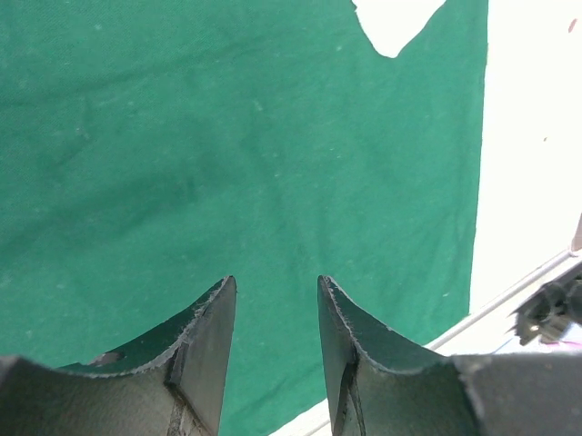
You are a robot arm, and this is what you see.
more distant of the spot at column 282, row 333 / the spot at column 463, row 249	The spot at column 463, row 249
the spot at column 61, row 74–the spot at column 514, row 274 distance	460 mm
estimated depth of the spot at column 295, row 342	281 mm
depth reading for the spot at column 155, row 14	161 mm
farther from lens, the spot at column 234, row 289 or the spot at column 514, row 274	The spot at column 514, row 274
lens-to-spot at column 61, row 74 distance	153 mm
